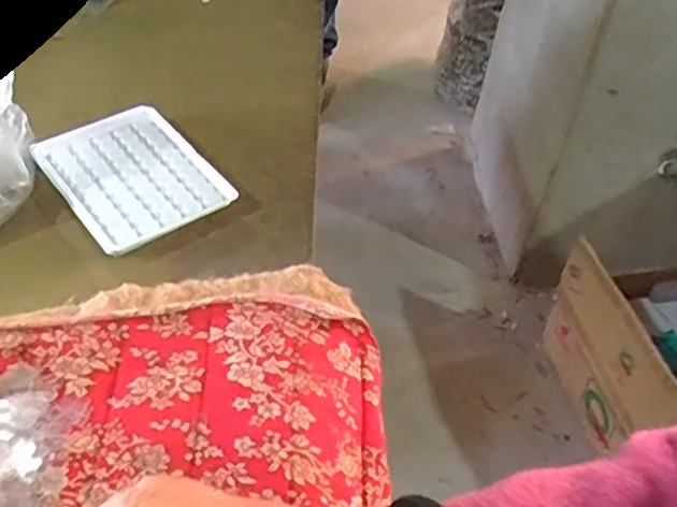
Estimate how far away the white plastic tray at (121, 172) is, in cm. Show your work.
Opposite edges: (30, 146), (239, 196)
Real size ≈ 15.2 cm
Size in pixels = √((239 − 30)² + (196 − 146)²) = 215 px
Focal length ≈ 690 px
Depth = focal length × real size / size in pixels = 690 × 15.2 / 215 = 48.8 cm
